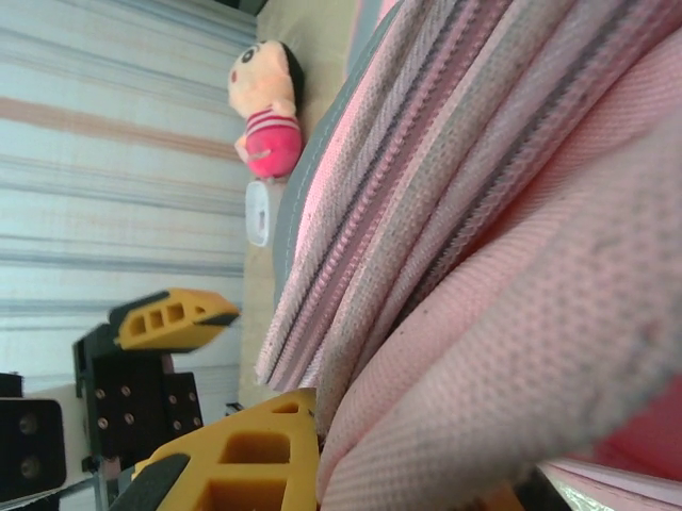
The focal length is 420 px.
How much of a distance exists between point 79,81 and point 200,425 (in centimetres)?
67.5

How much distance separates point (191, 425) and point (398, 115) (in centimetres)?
23.9

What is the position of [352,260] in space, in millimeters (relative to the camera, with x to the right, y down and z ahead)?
(2, 1, 77)

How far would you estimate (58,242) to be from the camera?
2.150 ft

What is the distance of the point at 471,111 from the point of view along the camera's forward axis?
62 mm

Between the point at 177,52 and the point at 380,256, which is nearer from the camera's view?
the point at 380,256

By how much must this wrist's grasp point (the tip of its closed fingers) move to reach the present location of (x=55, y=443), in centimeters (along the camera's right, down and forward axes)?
(-13.7, 5.4, 10.2)

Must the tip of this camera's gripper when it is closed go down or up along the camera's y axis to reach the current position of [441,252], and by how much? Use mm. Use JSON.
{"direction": "up", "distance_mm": 36}

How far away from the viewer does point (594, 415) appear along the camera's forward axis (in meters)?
0.038

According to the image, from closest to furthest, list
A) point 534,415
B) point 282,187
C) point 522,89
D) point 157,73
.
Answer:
point 534,415, point 522,89, point 282,187, point 157,73

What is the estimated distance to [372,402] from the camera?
0.061m

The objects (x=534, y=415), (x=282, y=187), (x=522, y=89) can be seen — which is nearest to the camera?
(x=534, y=415)

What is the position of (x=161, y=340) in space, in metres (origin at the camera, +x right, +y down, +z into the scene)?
(-0.096, 0.046, 0.220)

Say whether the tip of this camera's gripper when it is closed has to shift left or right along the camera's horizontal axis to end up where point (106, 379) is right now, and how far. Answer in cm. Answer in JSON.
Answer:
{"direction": "left", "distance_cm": 12.8}

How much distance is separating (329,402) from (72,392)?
206 mm

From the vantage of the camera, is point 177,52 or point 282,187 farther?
point 177,52

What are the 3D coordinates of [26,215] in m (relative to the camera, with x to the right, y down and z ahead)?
(-0.489, -0.060, 0.636)

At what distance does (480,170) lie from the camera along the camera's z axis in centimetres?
6.4

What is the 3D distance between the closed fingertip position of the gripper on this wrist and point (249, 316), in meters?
0.648

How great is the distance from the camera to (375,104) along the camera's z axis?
0.070 meters

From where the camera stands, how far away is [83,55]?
68.4 centimetres

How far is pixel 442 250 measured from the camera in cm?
6.9

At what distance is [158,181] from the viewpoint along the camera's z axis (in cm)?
73.7

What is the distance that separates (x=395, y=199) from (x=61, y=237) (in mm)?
746

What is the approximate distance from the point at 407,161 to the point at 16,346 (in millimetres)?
765

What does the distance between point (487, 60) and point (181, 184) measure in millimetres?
770

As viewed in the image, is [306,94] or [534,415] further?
[306,94]
